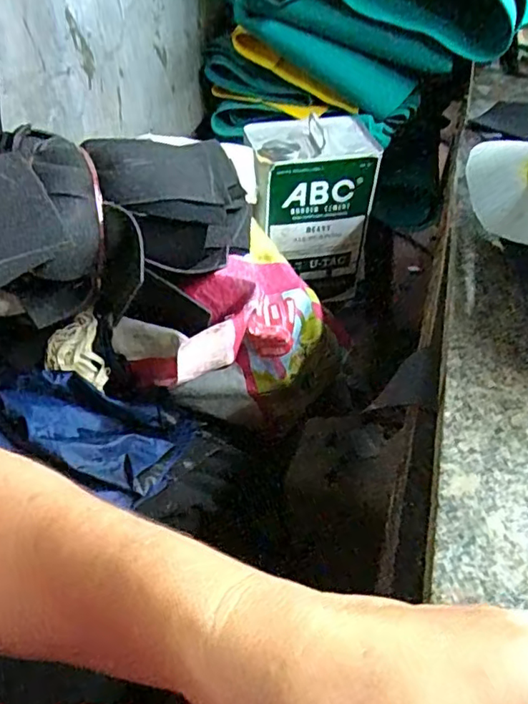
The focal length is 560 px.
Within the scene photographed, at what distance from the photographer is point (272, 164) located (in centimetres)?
63.6

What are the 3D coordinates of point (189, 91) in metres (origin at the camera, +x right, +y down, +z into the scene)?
(-0.120, -0.417, 0.895)

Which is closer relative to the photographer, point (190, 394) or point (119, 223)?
point (119, 223)

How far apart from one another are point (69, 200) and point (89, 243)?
0.038 meters

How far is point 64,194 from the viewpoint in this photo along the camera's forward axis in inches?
18.59

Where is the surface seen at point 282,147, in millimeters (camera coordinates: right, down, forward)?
(22, -246, 670)

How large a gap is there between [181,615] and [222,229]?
429 mm

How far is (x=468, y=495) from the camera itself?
11.11 inches

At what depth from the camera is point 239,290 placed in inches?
20.39

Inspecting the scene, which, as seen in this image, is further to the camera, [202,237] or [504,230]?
[202,237]

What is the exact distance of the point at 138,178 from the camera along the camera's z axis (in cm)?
49.7

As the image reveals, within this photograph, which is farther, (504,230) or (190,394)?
(190,394)

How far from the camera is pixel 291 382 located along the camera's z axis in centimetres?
56.4

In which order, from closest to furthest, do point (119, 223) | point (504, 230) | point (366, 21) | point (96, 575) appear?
point (96, 575) < point (504, 230) < point (119, 223) < point (366, 21)

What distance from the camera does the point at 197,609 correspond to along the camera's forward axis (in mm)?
162

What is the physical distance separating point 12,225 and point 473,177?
0.371m

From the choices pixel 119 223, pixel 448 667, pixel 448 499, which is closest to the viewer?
pixel 448 667

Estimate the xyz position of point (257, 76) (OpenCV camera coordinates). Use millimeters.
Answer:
(-11, -455, 925)

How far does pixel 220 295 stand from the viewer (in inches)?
20.70

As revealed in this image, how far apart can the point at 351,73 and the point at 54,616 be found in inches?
35.84

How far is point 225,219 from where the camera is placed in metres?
0.547

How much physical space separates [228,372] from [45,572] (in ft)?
1.165

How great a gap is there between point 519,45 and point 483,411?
26.31 inches
